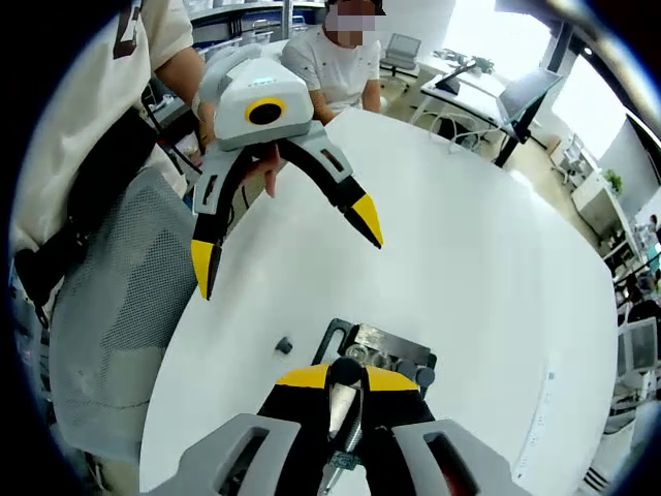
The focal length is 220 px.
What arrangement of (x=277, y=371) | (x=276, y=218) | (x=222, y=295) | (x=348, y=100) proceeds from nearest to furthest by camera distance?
(x=277, y=371)
(x=222, y=295)
(x=276, y=218)
(x=348, y=100)

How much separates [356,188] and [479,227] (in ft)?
0.904

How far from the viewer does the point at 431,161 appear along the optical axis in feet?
1.306

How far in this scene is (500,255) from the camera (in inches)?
12.19

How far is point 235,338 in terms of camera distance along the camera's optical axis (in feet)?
0.734

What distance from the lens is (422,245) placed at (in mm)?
301

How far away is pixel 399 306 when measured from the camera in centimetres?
25.9

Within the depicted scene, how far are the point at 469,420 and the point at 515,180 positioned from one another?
0.583 m

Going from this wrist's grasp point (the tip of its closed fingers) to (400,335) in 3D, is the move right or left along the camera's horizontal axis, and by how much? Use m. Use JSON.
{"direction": "right", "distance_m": 0.065}

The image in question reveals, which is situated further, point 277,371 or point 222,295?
point 222,295

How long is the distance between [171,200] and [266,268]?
0.155 meters

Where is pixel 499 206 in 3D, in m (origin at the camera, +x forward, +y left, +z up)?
(0.367, -0.334, 0.117)

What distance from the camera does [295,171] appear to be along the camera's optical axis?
0.347 meters

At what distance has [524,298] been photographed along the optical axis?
0.908 ft

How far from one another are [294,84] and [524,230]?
488 millimetres

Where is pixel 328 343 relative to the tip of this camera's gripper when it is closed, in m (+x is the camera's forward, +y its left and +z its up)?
(0.105, 0.018, -0.029)

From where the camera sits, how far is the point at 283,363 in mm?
218

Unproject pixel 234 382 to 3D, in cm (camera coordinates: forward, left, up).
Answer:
(20.0, 12.2, -13.9)

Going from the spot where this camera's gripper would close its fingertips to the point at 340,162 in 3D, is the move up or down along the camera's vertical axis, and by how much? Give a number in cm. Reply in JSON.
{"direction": "up", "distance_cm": 14.7}

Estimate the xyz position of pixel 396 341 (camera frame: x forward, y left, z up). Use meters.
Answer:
(0.200, -0.053, -0.079)

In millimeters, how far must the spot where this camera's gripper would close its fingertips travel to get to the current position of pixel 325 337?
111

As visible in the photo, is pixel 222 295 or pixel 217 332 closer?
pixel 217 332

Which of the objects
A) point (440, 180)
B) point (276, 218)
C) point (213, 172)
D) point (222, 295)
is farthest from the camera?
point (440, 180)

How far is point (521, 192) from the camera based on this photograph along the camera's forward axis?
40.8cm

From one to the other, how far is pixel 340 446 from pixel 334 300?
16.7 centimetres

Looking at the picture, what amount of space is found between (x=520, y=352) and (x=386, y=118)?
1.929 feet
